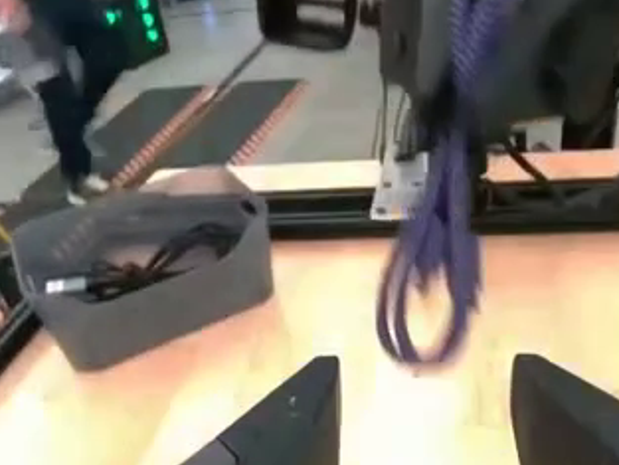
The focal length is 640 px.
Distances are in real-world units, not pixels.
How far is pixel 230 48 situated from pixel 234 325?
4444 mm

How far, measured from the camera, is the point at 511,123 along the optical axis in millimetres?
172

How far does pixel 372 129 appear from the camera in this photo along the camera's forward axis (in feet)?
9.936

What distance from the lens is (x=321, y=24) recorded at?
24.5 cm

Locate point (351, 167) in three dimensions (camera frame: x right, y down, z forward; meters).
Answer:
(0.050, -0.075, 0.754)

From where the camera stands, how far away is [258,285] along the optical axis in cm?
54.9

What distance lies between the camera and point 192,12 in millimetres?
5782

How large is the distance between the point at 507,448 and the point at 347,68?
147.48 inches

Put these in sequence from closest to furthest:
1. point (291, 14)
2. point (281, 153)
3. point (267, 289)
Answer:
point (291, 14)
point (267, 289)
point (281, 153)

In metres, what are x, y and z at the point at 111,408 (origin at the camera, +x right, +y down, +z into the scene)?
(-0.145, 0.130, 0.476)

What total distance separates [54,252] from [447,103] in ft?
1.561

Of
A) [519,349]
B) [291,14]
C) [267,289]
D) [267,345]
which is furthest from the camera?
[267,289]

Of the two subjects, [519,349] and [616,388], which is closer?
[616,388]

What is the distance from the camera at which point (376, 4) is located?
0.232 m

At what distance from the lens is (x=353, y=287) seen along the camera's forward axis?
555 mm

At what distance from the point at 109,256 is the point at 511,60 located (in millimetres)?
484

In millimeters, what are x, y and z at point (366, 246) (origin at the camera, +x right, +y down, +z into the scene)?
(56, 14, 609)

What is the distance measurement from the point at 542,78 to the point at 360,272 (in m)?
0.405

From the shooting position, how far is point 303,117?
329.7 centimetres

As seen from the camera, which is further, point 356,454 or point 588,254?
point 588,254

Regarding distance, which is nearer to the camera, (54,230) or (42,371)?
(42,371)

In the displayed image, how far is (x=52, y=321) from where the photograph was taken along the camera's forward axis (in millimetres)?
487

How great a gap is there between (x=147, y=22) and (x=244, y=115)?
1714 millimetres
